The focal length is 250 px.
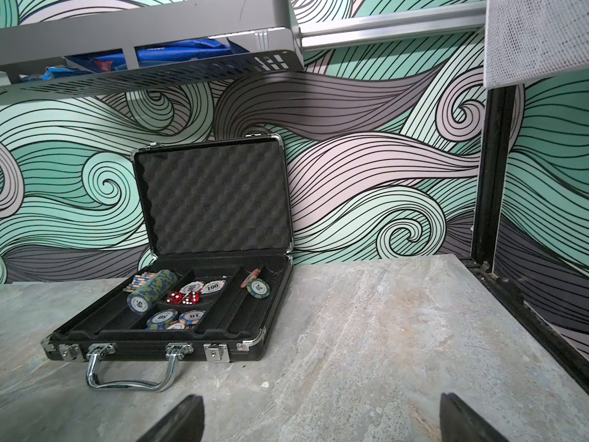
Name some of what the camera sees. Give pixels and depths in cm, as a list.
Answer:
- open black poker-chip case (171, 306): 36.8 cm

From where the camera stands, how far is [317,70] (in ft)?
1.391

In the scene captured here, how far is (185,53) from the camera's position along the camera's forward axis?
30.7cm

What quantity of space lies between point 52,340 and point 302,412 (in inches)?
12.79

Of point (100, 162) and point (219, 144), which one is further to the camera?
point (100, 162)

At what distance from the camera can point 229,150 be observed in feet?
1.454

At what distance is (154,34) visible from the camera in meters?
0.299

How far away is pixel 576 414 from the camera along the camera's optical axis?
192 millimetres

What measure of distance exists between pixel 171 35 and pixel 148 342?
0.330 metres

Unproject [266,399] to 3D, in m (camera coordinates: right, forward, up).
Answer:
(-0.026, 0.244, -0.161)

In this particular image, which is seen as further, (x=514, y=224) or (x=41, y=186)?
(x=41, y=186)

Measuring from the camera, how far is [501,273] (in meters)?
0.395

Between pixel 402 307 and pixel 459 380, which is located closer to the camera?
pixel 459 380

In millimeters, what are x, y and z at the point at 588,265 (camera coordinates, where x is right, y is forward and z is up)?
(345, 261, -49)

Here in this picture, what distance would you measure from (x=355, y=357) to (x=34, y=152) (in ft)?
2.295

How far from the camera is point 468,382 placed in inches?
8.89

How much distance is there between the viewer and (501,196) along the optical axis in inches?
15.38

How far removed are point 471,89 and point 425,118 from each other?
0.275ft
